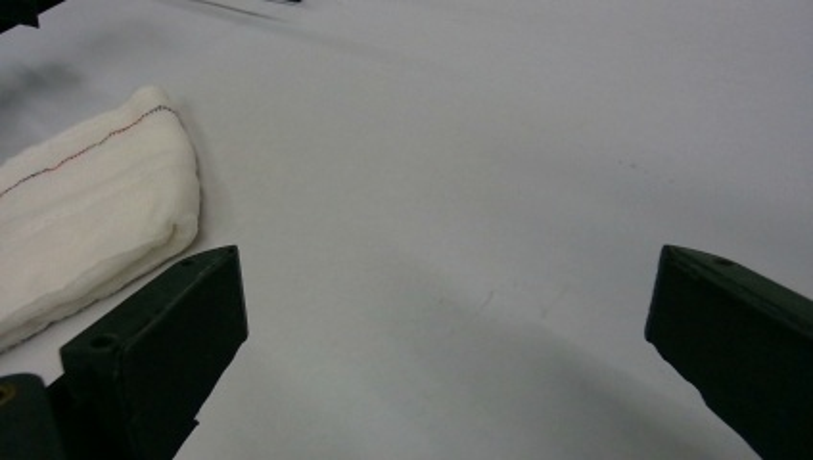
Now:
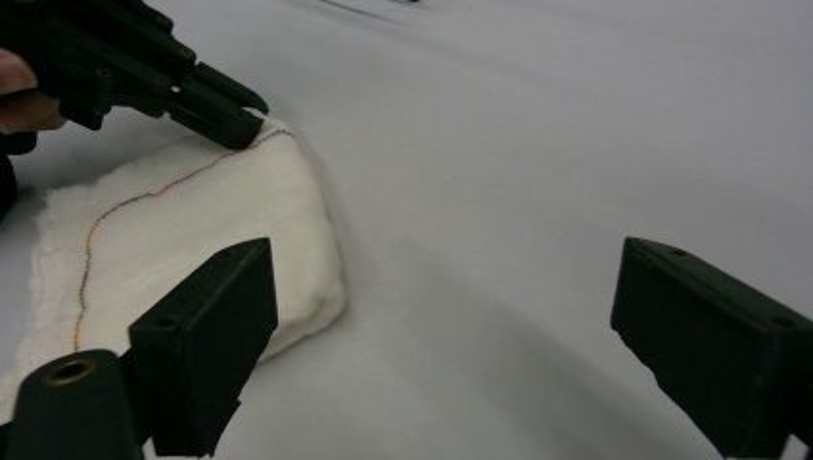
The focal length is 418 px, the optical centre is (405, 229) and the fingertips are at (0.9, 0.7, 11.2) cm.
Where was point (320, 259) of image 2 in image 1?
[174, 197]
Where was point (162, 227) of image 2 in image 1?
[53, 190]
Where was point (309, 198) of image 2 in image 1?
[178, 155]
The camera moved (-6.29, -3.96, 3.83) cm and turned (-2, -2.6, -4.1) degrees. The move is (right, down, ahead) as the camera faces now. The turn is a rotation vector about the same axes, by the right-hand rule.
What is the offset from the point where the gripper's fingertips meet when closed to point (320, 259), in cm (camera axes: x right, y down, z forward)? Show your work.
Same point in image 1: (174, 197)
Lens distortion: small
With the camera's turn undone = (174, 197) rotated by (2, 2.6, 4.1) degrees = (201, 168)
Shift in x = 201 - 320 = -119 px
Pixels from centre = 201 - 405 = -204 px
Depth = (focal length · move right - pixels from centre · move ahead) / shift = (418 · (-6.29) - (-204) · 3.83) / (-119) = (-2629.22 - (-781.32)) / (-119) = -1847.9 / (-119) = 15.5 cm
Right of the camera = (x - centre x) · depth / focal length = (320 - 405) · 15.5 / 418 = -3.2 cm
Down from the camera = (y - centre y) · depth / focal length = (259 - 229) · 15.5 / 418 = 1.1 cm
From the fingertips = (right, down, depth) - fingertips = (-3.2, 1.1, 15.5) - (0.9, 0.7, 11.2) = (-4.1, 0.4, 4.3) cm
Is that point where the fingertips would close? no
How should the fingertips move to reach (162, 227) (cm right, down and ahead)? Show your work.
Same point in image 1: (53, 190)
Lens distortion: small
With the camera's turn undone = (53, 190) rotated by (2, 2.6, 4.1) degrees = (87, 153)
Shift in x = 87 - 162 = -75 px
Pixels from centre = 87 - 405 = -318 px
Depth = (focal length · move right - pixels from centre · move ahead) / shift = (418 · (-6.29) - (-318) · 3.83) / (-75) = (-2629.22 - (-1217.94)) / (-75) = -1411.28 / (-75) = 18.8 cm
Right of the camera = (x - centre x) · depth / focal length = (162 - 405) · 18.8 / 418 = -10.9 cm
Down from the camera = (y - centre y) · depth / focal length = (227 - 229) · 18.8 / 418 = -0.1 cm
From the fingertips = (right, down, depth) - fingertips = (-10.9, -0.1, 18.8) - (0.9, 0.7, 11.2) = (-11.8, -0.8, 7.6) cm
Is that point where the fingertips would close? no
